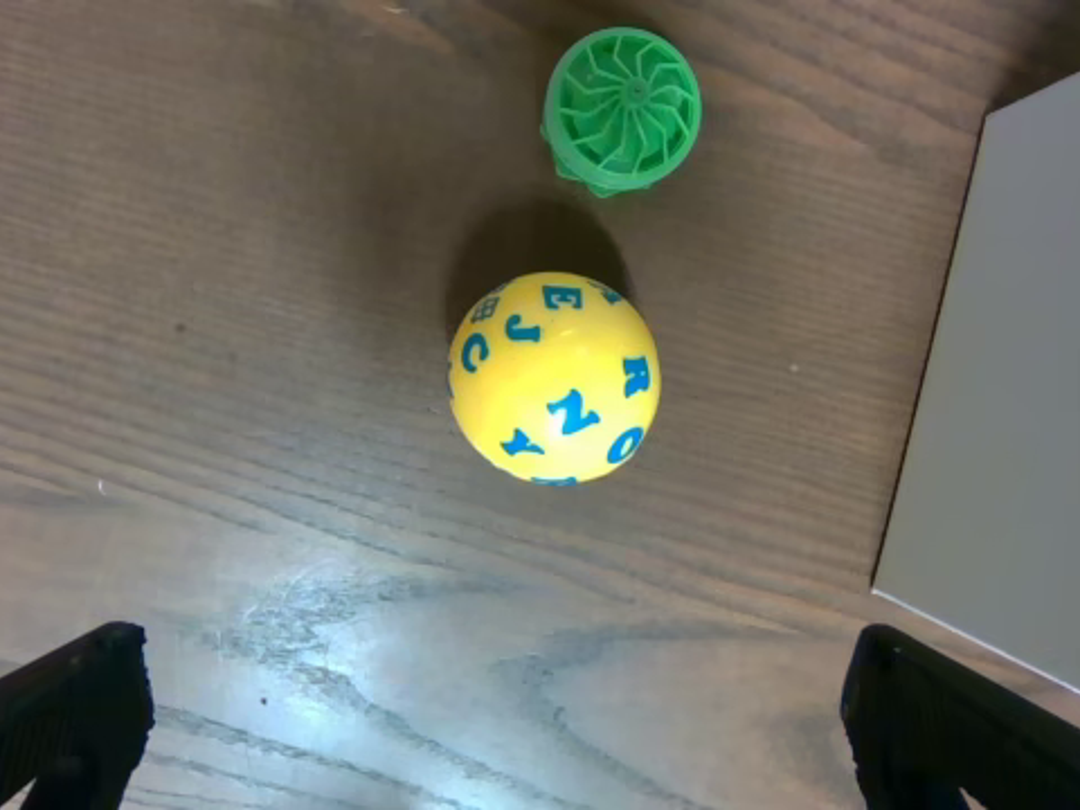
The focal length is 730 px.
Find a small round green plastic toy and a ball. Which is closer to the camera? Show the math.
Small round green plastic toy: at (624, 93), depth: about 23.6 cm
Ball: at (554, 372), depth: about 20.0 cm
Compare the depths: 20.0 < 23.6
Closer: ball
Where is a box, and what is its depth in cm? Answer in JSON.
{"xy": [1045, 527], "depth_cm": 20.5}
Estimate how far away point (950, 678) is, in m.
0.076
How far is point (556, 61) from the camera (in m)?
0.259
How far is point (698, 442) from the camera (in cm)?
26.9
